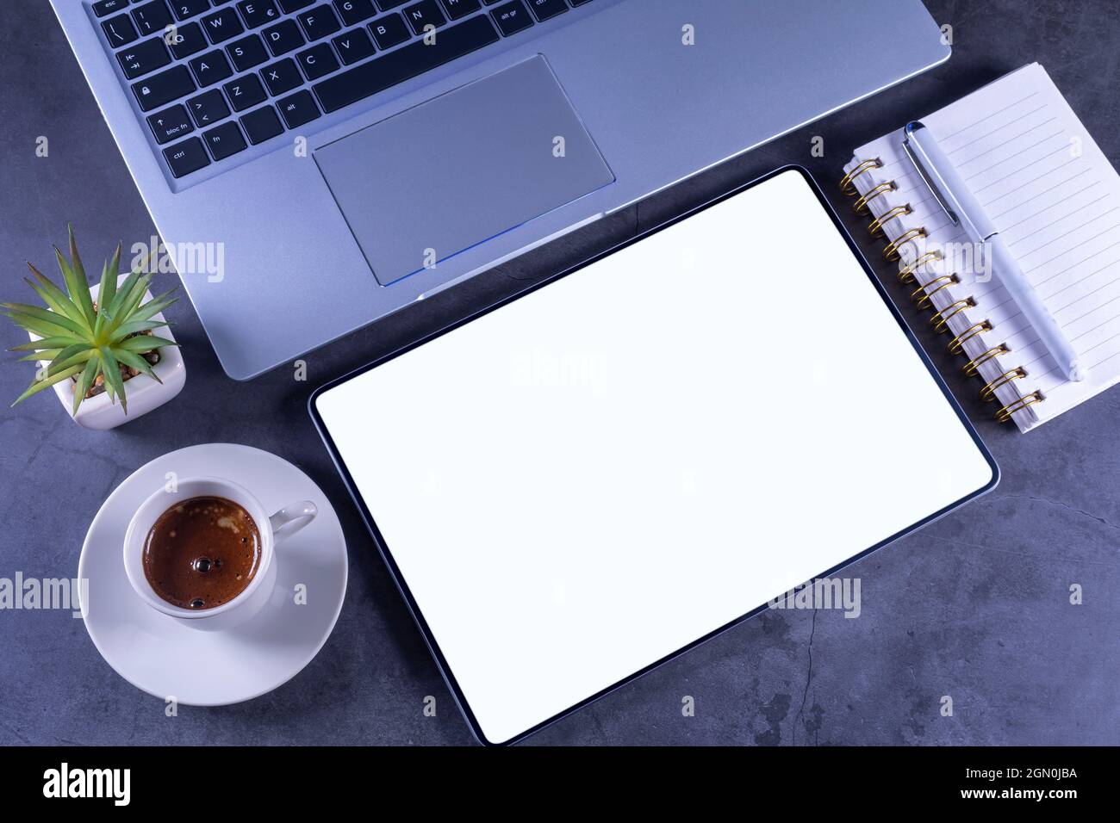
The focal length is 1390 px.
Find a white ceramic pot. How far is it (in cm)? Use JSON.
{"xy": [133, 386], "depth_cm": 60.9}
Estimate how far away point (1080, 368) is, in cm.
62.3
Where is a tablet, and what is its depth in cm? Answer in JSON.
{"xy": [646, 454], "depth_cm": 62.1}
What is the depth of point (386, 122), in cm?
63.5
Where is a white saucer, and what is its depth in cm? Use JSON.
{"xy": [234, 647], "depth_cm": 60.7}
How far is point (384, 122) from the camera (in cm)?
63.4
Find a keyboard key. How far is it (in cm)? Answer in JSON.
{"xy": [403, 64], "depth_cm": 63.5}
